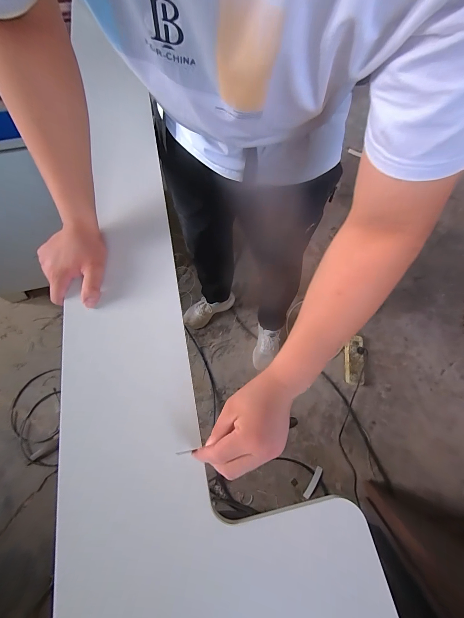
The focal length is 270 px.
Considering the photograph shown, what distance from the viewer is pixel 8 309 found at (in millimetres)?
1358

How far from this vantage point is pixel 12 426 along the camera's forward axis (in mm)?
1130

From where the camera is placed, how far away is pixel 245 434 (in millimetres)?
299

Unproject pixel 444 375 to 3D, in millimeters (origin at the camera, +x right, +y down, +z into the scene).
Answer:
(963, 302, 1198)

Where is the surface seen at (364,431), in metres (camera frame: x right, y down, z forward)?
(0.570, 0.525, 1.130)

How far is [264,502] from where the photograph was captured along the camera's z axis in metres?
1.02

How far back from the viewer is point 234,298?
133.7 cm

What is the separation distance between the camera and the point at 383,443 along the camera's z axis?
1112 millimetres

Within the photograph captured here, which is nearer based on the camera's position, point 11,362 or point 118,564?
point 118,564

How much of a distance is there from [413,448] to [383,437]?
0.416 feet

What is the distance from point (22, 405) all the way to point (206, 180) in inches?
47.85

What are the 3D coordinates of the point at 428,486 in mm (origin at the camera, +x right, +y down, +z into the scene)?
(778, 703, 1034)

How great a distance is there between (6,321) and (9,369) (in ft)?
0.87

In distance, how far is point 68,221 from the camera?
41.0 cm

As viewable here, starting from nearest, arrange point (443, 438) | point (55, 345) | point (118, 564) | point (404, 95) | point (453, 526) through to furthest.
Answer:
point (404, 95) → point (118, 564) → point (453, 526) → point (443, 438) → point (55, 345)

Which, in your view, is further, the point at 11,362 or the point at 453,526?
the point at 11,362

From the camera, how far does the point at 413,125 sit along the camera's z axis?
0.20 metres

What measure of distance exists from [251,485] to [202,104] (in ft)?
3.96

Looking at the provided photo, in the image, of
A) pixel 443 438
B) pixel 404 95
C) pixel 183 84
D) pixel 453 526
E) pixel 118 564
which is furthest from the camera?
pixel 443 438

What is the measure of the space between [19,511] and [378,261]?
1.48 metres

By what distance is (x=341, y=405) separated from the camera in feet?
3.81

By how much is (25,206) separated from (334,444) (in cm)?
145.0
